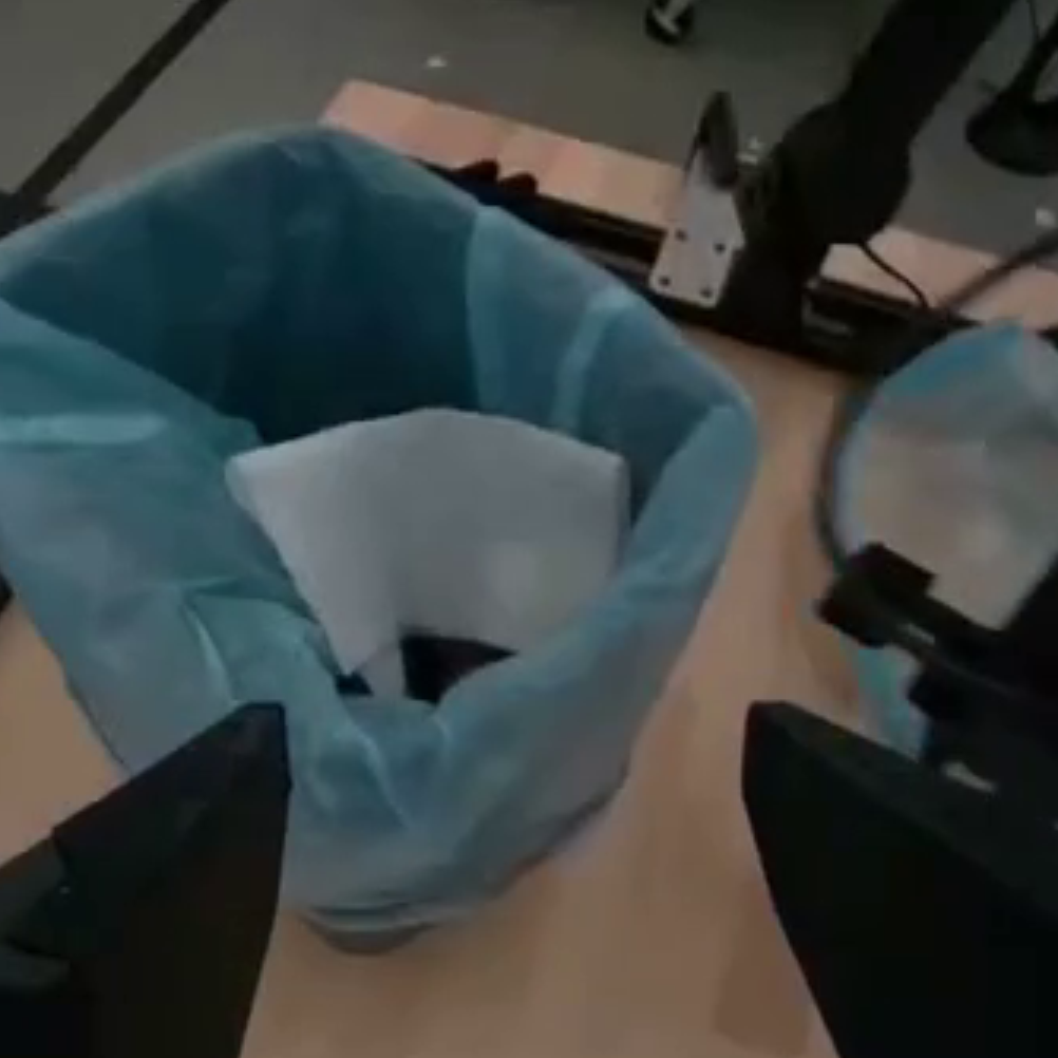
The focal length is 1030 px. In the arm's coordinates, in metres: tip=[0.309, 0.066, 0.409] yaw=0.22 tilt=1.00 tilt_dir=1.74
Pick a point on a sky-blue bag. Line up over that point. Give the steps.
Sky-blue bag: pixel (150, 555)
Going straight down, the gripper lands: below the image
Offset right in the image ≈ -0.076 m
Offset up in the image ≈ 0.116 m
Image right, in the arm's axes = (cos(yaw), sin(yaw)) = (cos(0.22), sin(0.22)) = (0.976, 0.218)
Image up, in the arm's axes = (-sin(yaw), cos(yaw)) = (-0.218, 0.976)
Move = offset right × image right + offset up × image up = -0.076 × (0.976, 0.218) + 0.116 × (-0.218, 0.976) = (-0.099, 0.097) m
Goal = tip + move = (0.309, 0.066) + (-0.099, 0.097) = (0.210, 0.163) m
Length of the move = √((-0.099)² + 0.097²) = 0.139 m
Lined up already (within 0.02 m)? 0.139 ≥ 0.02, so no
